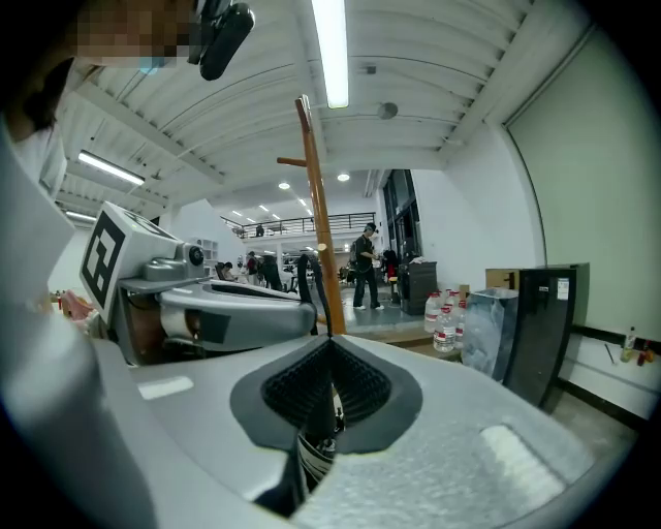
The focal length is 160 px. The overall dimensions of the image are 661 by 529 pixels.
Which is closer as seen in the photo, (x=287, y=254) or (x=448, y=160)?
(x=448, y=160)

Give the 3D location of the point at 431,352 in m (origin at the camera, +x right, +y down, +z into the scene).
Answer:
(1.123, 1.037, 1.444)

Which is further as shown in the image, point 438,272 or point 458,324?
point 438,272

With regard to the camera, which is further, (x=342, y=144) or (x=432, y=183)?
(x=432, y=183)

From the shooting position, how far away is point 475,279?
5.334 feet

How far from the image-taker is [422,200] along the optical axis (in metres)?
2.884

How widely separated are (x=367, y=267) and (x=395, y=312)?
93.8 centimetres

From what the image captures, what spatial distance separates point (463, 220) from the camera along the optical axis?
1799 millimetres

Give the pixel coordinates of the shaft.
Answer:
(317, 461)

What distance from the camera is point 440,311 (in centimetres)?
156.9

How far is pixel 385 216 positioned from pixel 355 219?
3.922 feet

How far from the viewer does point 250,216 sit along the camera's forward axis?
18.185ft

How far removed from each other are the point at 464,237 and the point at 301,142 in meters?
2.611

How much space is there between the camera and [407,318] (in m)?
2.196

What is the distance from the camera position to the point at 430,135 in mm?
1616

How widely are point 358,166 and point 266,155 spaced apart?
4.529 feet

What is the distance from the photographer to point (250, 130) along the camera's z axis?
4.834 feet

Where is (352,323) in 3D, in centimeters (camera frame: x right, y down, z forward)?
(31.3, 92.8, 220.1)
